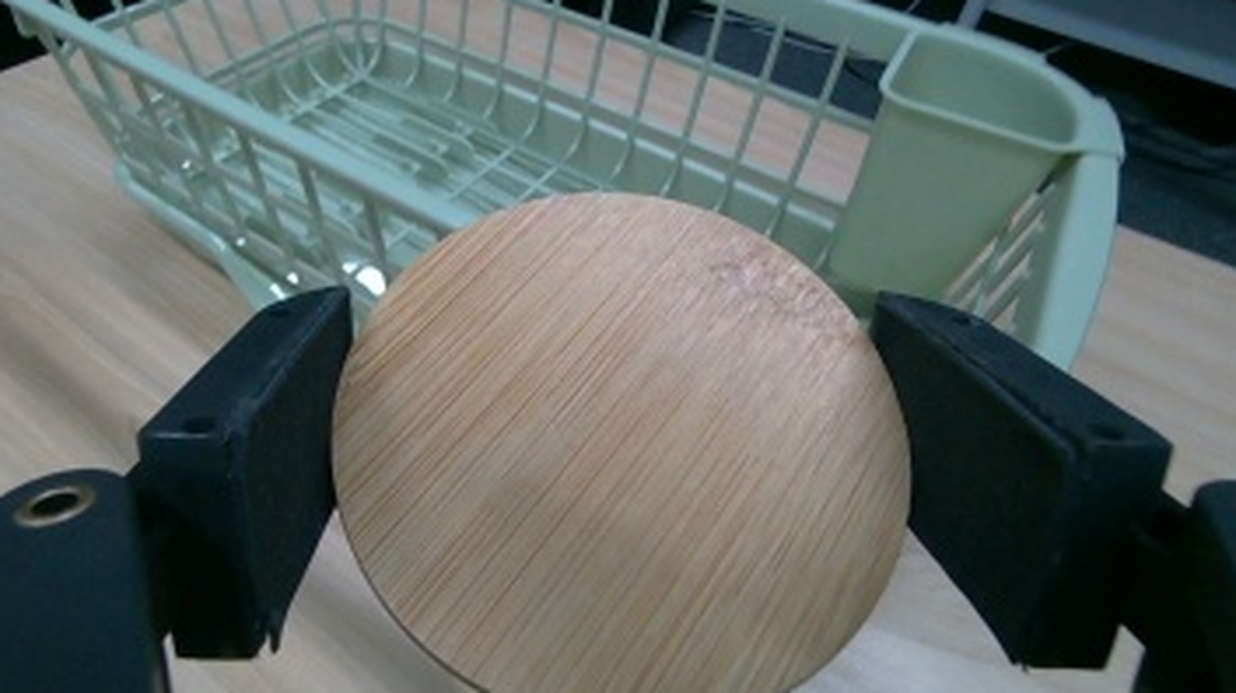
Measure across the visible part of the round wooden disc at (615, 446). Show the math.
Actual size ≈ 6.5 cm
Opposite edges: (334, 446), (905, 446)
Size in pixels = 905 - 334 = 571 px
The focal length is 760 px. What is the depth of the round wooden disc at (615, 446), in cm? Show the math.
Distance = focal length × actual size / size in pixels = 760 × 6.5 / 571 = 8.7 cm
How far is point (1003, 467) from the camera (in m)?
0.07
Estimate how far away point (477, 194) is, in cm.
41.8
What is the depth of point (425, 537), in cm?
8.0
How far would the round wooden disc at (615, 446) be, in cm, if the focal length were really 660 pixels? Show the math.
Distance = focal length × actual size / size in pixels = 660 × 6.5 / 571 = 7.5 cm
